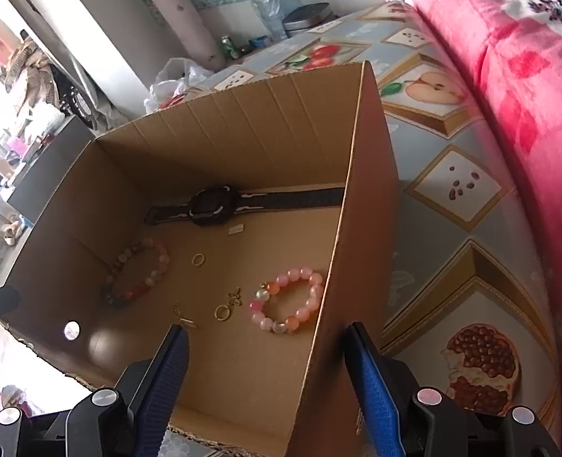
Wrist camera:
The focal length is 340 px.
(1) How far would I have to move to get from the black watch at pixel [211, 206] to the open cardboard box at pixel [235, 136] in a straight line?
A. 0.108 m
B. 0.076 m
Solution: B
(2) From the camera, how far is the black watch at pixel [211, 206]?
A. 0.701 m
B. 3.316 m
C. 1.524 m
D. 0.322 m
Solution: D
(3) Less than 0.1 m from the camera: is that where the open cardboard box at pixel [235, 136] is?
A. No
B. Yes
Solution: A
(4) Between pixel [553, 246] and pixel [252, 25], how far is it?
A. 3.322 m
B. 2.200 m
Solution: B
